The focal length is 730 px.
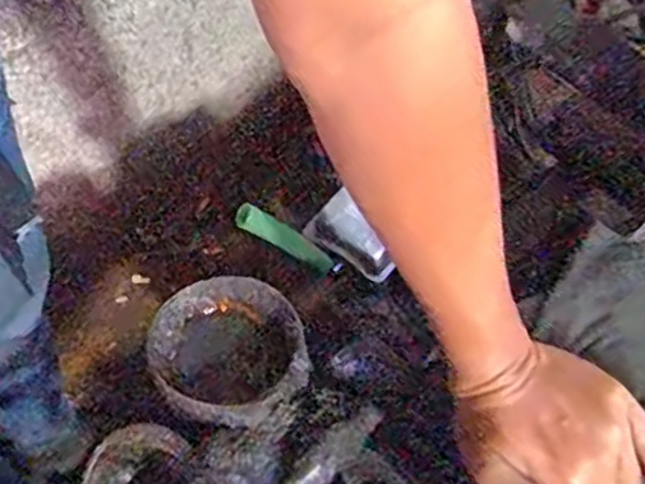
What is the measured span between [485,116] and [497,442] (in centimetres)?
18.5

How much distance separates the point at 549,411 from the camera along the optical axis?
411 mm

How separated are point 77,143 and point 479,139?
0.914 metres

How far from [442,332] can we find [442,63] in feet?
0.545

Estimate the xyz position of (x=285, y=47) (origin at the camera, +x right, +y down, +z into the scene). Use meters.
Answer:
(-0.015, -0.078, 0.293)

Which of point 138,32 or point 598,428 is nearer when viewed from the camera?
point 598,428

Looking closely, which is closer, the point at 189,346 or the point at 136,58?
the point at 189,346

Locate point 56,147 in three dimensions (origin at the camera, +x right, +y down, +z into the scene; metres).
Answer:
(-0.401, -0.143, 1.084)

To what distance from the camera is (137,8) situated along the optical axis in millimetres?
1029

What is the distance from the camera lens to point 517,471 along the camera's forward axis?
398 mm

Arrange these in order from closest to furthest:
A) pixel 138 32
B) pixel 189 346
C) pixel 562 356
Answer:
pixel 562 356, pixel 189 346, pixel 138 32

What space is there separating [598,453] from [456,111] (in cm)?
20.6

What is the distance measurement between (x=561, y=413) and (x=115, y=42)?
855 mm

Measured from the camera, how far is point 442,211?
341 millimetres

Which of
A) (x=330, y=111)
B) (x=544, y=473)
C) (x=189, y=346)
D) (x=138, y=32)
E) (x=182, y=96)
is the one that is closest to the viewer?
(x=330, y=111)

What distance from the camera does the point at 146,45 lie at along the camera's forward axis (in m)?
1.101

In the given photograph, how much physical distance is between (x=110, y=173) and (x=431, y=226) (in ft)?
3.209

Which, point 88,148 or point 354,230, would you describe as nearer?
point 354,230

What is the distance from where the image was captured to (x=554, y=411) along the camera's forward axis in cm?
41.1

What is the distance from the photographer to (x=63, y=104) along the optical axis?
103.7 cm

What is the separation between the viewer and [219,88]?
1.284 meters

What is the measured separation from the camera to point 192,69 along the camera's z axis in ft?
3.982

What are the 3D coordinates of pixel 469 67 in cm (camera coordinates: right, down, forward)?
(5.9, -7.1, 29.9)
